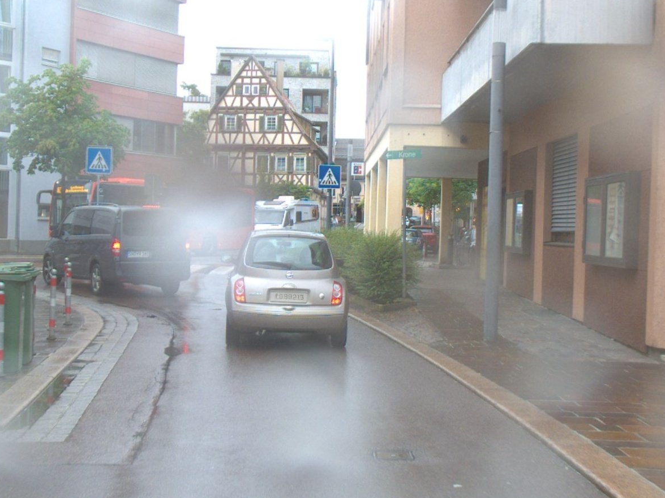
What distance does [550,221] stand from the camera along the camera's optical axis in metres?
17.0

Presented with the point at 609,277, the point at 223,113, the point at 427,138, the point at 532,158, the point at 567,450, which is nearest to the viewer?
the point at 567,450

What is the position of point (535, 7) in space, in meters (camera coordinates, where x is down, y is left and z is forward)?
(-2.89, -2.53, 11.43)

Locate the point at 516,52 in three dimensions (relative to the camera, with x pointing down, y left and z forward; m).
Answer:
(-2.55, -2.51, 12.47)

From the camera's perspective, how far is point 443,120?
66.3 ft

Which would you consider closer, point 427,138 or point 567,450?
point 567,450

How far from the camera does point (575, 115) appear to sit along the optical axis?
15.2m

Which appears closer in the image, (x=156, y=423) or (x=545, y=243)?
(x=156, y=423)

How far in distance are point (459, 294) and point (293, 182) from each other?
50.9 metres

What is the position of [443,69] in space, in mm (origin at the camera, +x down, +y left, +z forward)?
(-3792, -2476, 20246)

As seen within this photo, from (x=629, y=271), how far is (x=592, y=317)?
1.85 m

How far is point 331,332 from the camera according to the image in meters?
11.8

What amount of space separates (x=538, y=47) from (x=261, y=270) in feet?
14.8

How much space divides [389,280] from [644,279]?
6060 mm

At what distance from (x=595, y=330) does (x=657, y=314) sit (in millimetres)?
2179

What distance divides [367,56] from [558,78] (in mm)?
18383

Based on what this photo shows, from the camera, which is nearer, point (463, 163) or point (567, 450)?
point (567, 450)

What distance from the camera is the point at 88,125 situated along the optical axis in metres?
29.0

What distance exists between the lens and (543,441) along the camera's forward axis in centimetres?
690

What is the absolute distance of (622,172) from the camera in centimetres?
1215

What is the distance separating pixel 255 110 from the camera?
230 ft

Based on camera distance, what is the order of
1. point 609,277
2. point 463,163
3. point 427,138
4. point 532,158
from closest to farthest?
point 609,277
point 532,158
point 427,138
point 463,163

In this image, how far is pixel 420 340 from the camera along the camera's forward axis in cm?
1286
